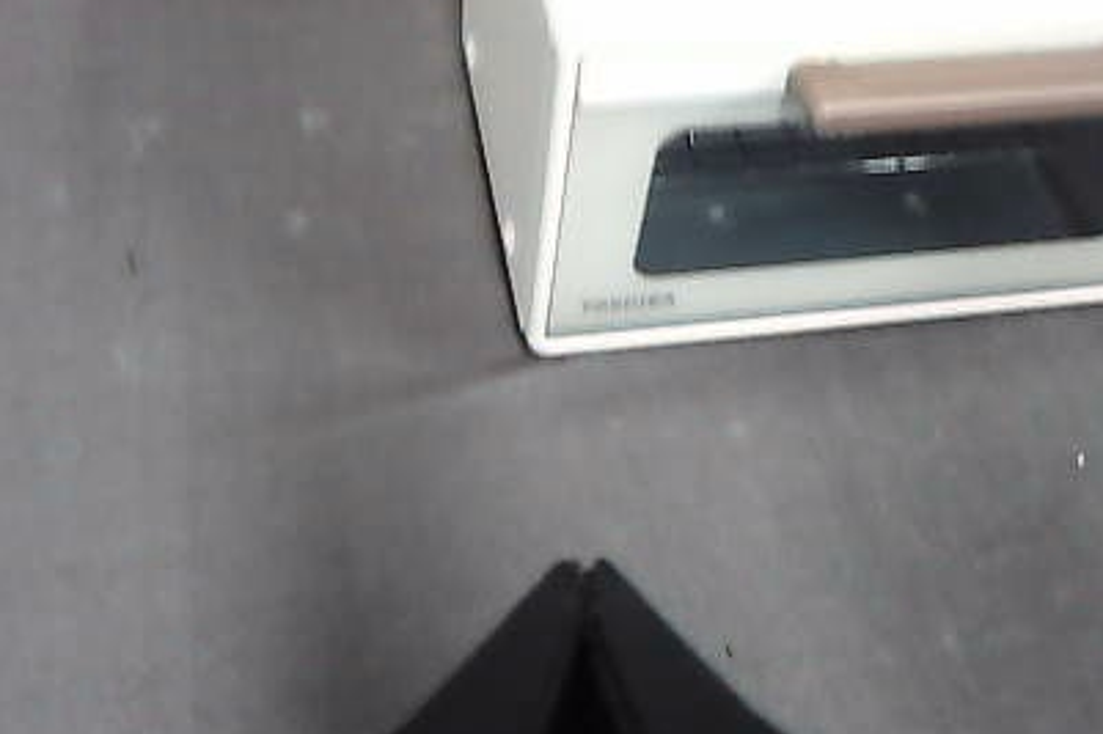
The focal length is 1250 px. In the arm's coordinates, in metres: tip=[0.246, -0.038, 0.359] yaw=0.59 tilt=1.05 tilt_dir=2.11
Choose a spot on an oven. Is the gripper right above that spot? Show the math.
Oven: at (933, 20)
Spot straight below the gripper: below the picture
Error right in the picture ≈ 0.131 m
Error up in the picture ≈ 0.303 m
Picture right, in the arm's axes = (cos(yaw), sin(yaw)) = (cos(0.59), sin(0.59)) = (0.831, 0.556)
Picture up, in the arm's axes = (-sin(yaw), cos(yaw)) = (-0.556, 0.831)
Move = error right × picture right + error up × picture up = 0.131 × (0.831, 0.556) + 0.303 × (-0.556, 0.831) = (-0.060, 0.325) m
New position = tip + move = (0.246, -0.038) + (-0.060, 0.325) = (0.186, 0.287) m
Length of the move = √((-0.060)² + 0.325²) = 0.330 m
Lined up (within 0.02 m)? 0.330 ≥ 0.02, so no
